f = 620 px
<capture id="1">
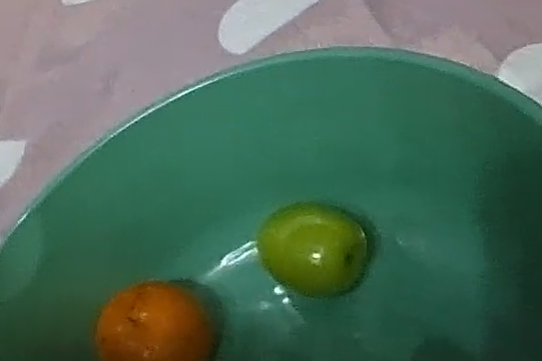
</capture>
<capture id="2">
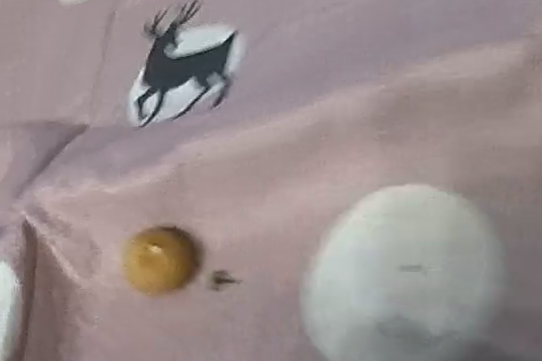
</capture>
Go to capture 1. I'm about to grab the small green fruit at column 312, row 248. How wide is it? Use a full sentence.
The span of the small green fruit at column 312, row 248 from edge to edge is 4.2 cm.
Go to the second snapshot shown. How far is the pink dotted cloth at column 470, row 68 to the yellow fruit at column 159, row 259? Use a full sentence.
The direct distance between the pink dotted cloth at column 470, row 68 and the yellow fruit at column 159, row 259 works out to 13.4 cm.
